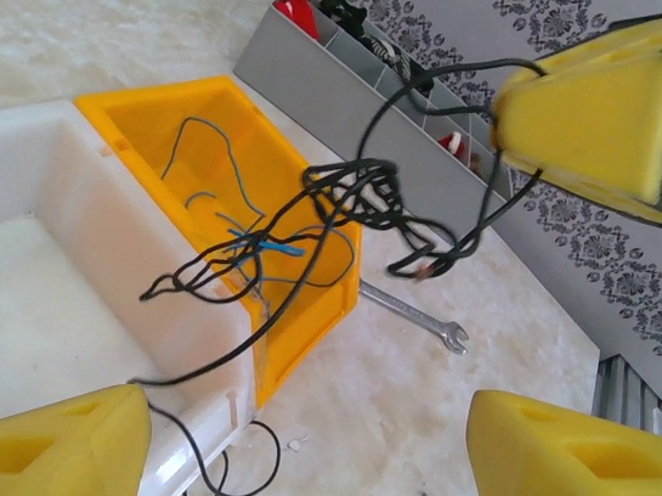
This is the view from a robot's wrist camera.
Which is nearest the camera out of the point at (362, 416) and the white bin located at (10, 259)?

Should be the white bin located at (10, 259).

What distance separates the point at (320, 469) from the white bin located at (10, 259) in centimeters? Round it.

21 cm or so.

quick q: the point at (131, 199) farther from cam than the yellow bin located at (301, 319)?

No

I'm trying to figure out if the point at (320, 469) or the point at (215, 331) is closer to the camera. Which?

That would be the point at (215, 331).

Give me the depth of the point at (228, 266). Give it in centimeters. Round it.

The point at (228, 266) sits about 22 cm away.

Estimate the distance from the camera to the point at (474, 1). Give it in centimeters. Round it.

Roughly 58 cm from the viewpoint.

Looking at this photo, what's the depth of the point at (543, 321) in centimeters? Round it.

Its depth is about 57 cm.

